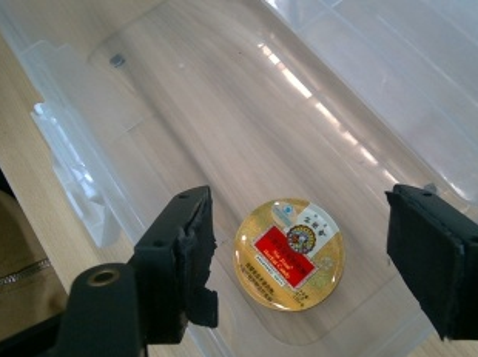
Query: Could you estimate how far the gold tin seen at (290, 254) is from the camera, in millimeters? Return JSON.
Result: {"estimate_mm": 204}
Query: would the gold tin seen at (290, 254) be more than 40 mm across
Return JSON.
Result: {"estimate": true}
